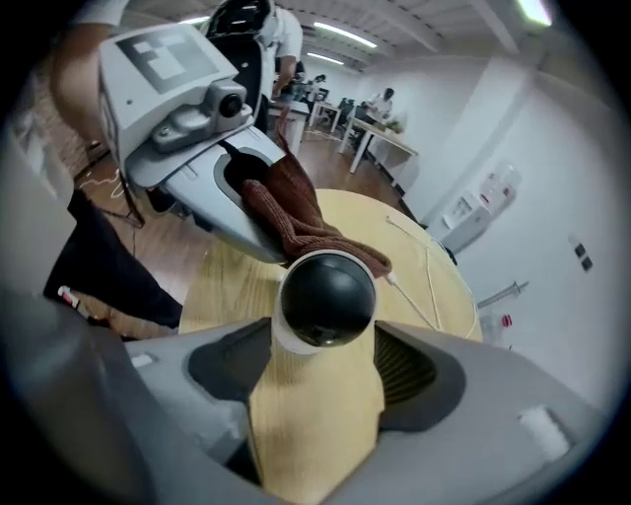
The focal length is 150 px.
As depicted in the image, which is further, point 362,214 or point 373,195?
point 373,195

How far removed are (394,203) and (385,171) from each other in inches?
44.49

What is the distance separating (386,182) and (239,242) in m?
2.989

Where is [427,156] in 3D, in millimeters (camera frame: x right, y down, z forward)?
(1627, -1382, 1743)

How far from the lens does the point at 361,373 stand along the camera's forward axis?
150 mm

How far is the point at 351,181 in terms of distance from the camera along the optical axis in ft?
6.822

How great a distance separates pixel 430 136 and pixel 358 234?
2666 mm

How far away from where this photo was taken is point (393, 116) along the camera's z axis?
2.299 meters

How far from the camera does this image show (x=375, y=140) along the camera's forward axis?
3.036m

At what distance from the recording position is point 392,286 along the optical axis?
0.795ft

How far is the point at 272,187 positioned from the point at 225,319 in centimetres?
15.3

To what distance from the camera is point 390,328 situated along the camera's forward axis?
5.4 cm

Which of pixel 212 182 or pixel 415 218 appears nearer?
pixel 212 182

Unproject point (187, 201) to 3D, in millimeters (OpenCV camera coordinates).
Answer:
(-100, -35, 89)

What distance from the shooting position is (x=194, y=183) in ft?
0.304

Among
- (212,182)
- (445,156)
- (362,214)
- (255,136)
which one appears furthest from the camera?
(445,156)

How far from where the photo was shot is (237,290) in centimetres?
16.7

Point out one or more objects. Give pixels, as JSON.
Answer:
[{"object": "cloth", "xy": [297, 222]}, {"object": "dome", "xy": [325, 297]}]
